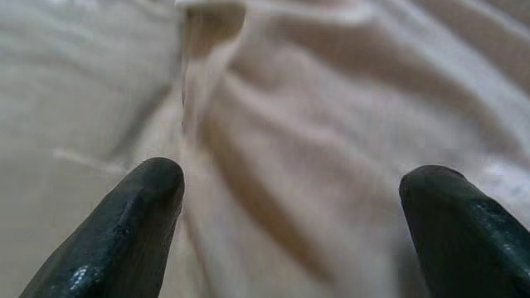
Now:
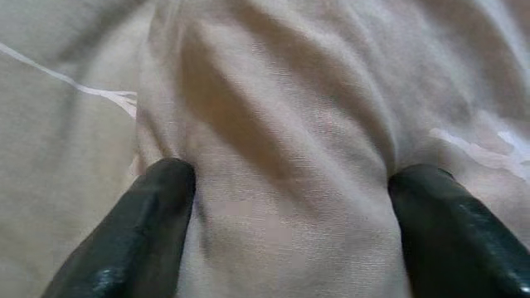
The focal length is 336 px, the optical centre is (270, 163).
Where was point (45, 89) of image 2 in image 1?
[106, 180]
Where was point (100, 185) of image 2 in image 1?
hidden
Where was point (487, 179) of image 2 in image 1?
hidden
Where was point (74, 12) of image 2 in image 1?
[119, 115]
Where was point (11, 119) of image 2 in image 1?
[86, 208]
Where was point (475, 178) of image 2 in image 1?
hidden
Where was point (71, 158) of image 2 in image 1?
hidden
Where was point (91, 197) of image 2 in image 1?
hidden
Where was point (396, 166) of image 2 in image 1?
moved
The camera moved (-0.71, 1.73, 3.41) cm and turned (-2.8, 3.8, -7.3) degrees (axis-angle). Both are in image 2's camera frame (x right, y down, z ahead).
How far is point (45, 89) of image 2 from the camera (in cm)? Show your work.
Match in image 1: (106, 180)
Lens distortion: small
Without the rotation = (106, 180) rotated by (2.8, -3.8, 7.3) degrees = (78, 141)
Disparity in y = 141 − 89 = 52 px
Pixels from centre = 141 − 163 = -22 px
Depth = (focal length × move down − pixels from centre × move ahead) / disparity = (336 × 1.73 − (-22) × 3.41) / 52 = (581.28 − (-75.02)) / 52 = 656.3 / 52 = 12.6 cm
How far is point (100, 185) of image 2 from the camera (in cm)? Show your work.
Match in image 1: hidden, so can't triangulate
Depth ≈ 12.7 cm
